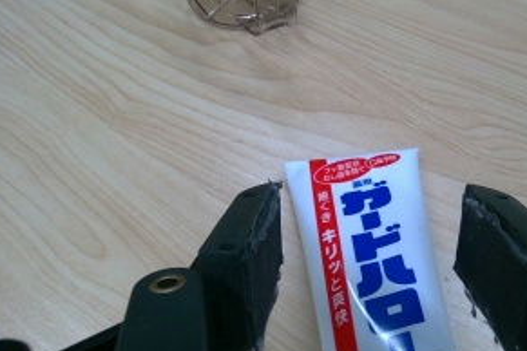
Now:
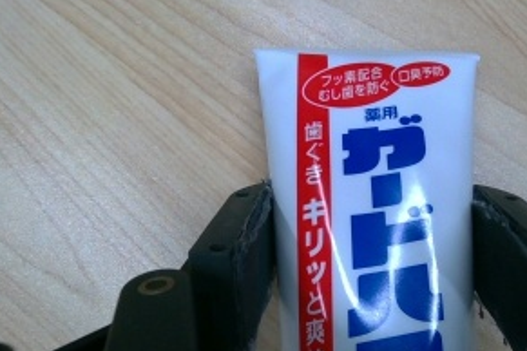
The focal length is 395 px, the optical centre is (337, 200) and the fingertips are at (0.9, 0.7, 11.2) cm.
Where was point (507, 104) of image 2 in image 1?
[446, 176]
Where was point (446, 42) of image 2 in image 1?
[398, 147]
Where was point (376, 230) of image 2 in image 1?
[368, 242]
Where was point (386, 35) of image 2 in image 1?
[361, 148]
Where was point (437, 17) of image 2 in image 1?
[390, 134]
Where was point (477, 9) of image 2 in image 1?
[414, 127]
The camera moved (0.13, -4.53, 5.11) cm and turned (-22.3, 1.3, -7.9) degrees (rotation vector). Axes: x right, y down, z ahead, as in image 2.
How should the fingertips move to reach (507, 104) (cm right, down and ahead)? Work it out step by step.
Match in image 1: (446, 176)
Lens distortion: small
Corrected for the turn = (446, 176) rotated by (22.3, -1.3, 7.9) degrees = (460, 28)
Shift in y = 28 - 104 = -76 px
Pixels from centre = 28 - 200 = -172 px
Depth = (focal length * move down - pixels from centre * move ahead) / shift = (395 * (-4.53) - (-172) * 5.11) / (-76) = (-1789.35 - (-878.92)) / (-76) = -910.43 / (-76) = 12.0 cm
Right of the camera = (x - centre x) * depth / focal length = (507 - 337) * 12.0 / 395 = 5.2 cm
Down from the camera = (y - centre y) * depth / focal length = (104 - 200) * 12.0 / 395 = -2.9 cm
From the fingertips = (right, down, depth) - fingertips = (5.2, -2.9, 12.0) - (0.9, 0.7, 11.2) = (4.3, -3.6, 0.8) cm
Between the fingers? no
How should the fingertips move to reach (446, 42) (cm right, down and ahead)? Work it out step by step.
Match in image 1: (398, 147)
Lens distortion: small
Corrected for the turn = (398, 147) rotated by (22.3, -1.3, 7.9) degrees = (416, -16)
Shift in y = -16 - 42 = -58 px
Pixels from centre = -16 - 200 = -216 px
Depth = (focal length * move down - pixels from centre * move ahead) / shift = (395 * (-4.53) - (-216) * 5.11) / (-58) = (-1789.35 - (-1103.76)) / (-58) = -685.59 / (-58) = 11.8 cm
Right of the camera = (x - centre x) * depth / focal length = (446 - 337) * 11.8 / 395 = 3.3 cm
Down from the camera = (y - centre y) * depth / focal length = (42 - 200) * 11.8 / 395 = -4.7 cm
From the fingertips = (right, down, depth) - fingertips = (3.3, -4.7, 11.8) - (0.9, 0.7, 11.2) = (2.4, -5.4, 0.6) cm
Between the fingers? no
